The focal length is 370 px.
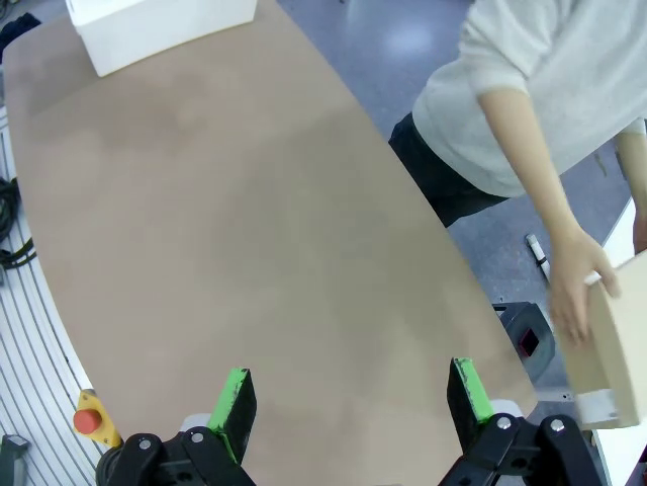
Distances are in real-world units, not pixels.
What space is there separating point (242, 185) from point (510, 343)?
0.520 meters

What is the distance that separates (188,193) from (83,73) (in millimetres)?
352

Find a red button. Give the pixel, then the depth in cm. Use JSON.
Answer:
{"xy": [89, 419], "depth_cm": 41.2}

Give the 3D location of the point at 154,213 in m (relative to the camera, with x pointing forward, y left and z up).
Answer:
(0.493, 0.246, 0.057)

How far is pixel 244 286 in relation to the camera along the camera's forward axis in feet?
1.630

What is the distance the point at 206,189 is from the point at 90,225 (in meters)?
0.187

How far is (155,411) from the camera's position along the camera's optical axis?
1.389ft

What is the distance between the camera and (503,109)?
42.2 cm

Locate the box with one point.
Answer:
(617, 349)

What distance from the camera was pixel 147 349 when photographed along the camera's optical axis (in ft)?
1.453

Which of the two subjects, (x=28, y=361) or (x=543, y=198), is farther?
(x=28, y=361)

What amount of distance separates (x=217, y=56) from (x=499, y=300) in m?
1.599

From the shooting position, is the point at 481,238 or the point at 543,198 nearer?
the point at 543,198

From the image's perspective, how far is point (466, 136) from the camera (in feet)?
1.994

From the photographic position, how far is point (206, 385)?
1.476 ft

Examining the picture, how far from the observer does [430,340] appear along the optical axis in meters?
0.539

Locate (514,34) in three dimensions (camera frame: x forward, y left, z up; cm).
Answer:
(38.3, -25.7, 29.2)

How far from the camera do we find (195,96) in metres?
0.559

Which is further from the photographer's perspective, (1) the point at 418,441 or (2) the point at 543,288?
(2) the point at 543,288
